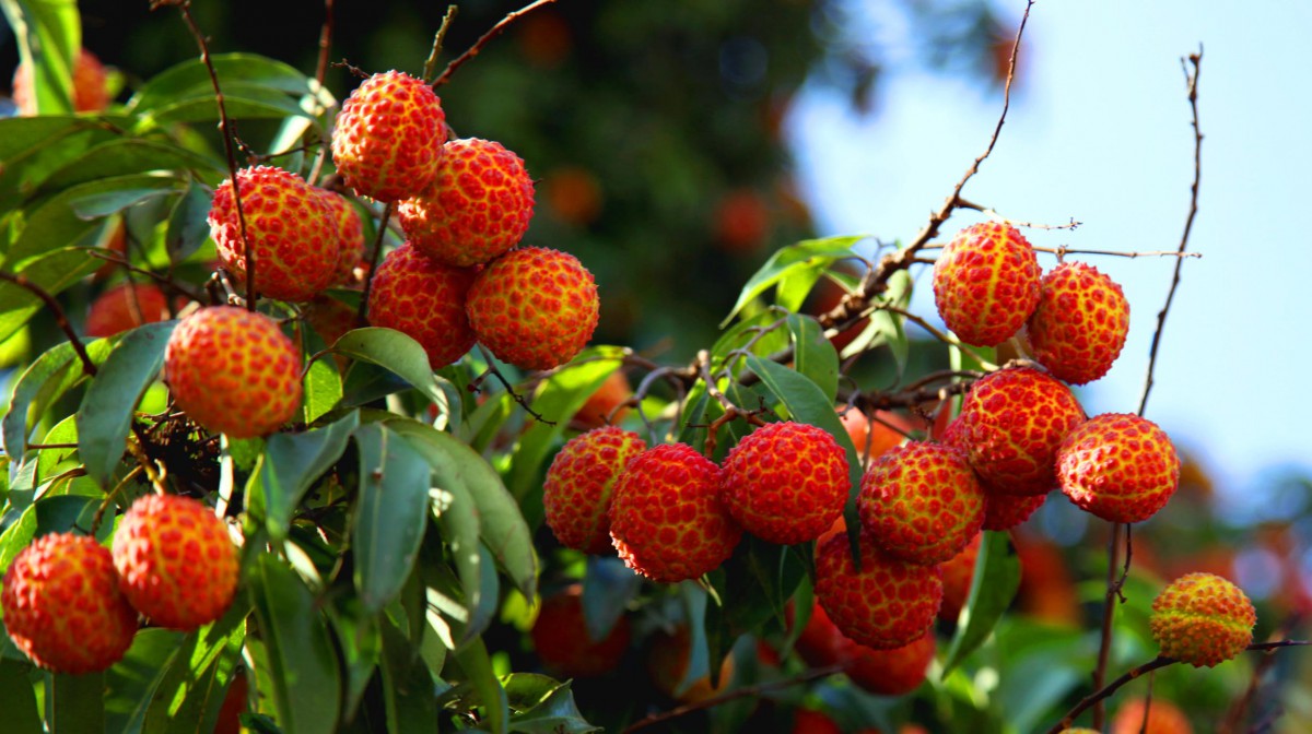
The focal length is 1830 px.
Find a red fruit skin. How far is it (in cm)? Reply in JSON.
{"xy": [671, 516], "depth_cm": 43.9}
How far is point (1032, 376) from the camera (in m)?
0.455
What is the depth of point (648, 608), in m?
0.579
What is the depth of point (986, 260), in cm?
45.0
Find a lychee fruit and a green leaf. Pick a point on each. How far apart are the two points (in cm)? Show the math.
Lychee fruit: at (470, 204), depth ≈ 43.8 cm
Green leaf: at (118, 398), depth ≈ 39.9 cm
Difference in the image plane ≈ 8.6 cm
Depth difference = 43.8 − 39.9 = 3.9 cm
Straight-line distance = √(difference in the image plane² + depth difference²) = √(8.6² + 3.9²) = 9.4 cm
